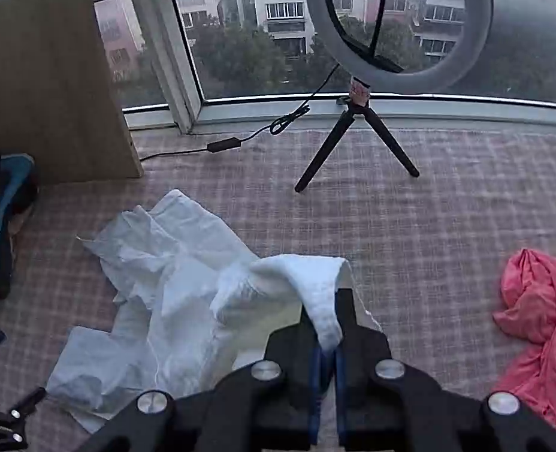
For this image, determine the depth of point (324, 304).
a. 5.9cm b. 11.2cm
b.
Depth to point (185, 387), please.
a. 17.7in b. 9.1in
a.
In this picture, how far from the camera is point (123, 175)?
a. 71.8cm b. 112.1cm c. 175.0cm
a.
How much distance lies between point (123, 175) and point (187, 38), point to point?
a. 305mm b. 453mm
a.
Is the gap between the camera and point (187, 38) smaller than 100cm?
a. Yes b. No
a.
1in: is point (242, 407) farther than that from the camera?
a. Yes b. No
a.
